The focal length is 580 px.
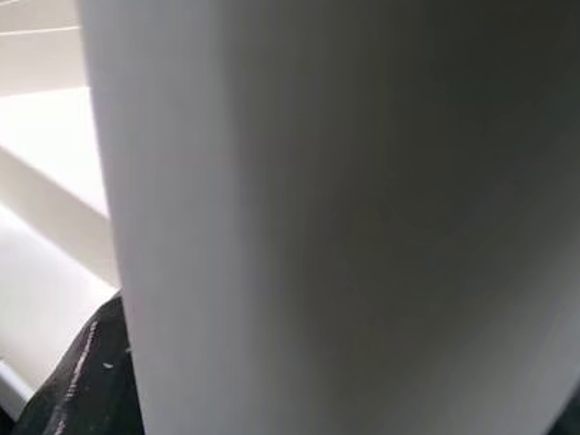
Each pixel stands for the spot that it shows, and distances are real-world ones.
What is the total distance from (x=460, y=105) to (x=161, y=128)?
26 millimetres

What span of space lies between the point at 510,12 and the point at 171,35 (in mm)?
27

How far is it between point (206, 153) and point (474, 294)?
0.094 feet

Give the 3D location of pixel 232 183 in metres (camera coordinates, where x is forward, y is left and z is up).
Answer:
(0.053, 0.005, 0.003)

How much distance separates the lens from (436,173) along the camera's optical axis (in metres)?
0.05

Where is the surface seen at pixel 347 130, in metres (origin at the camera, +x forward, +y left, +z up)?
(0.049, -0.005, 0.007)

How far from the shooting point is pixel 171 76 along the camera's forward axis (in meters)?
0.05

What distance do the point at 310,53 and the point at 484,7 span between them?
0.01 meters

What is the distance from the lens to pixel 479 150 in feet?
0.16

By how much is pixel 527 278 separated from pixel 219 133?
0.105 ft

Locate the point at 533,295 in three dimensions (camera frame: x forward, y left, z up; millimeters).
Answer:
(58, -23, -8)

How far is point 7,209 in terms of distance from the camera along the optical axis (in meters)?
0.19

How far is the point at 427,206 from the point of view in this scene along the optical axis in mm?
52

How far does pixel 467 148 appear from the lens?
49 mm

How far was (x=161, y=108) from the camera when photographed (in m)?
0.05

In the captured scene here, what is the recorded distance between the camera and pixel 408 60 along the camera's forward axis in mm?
46

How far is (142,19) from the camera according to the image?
0.163 ft
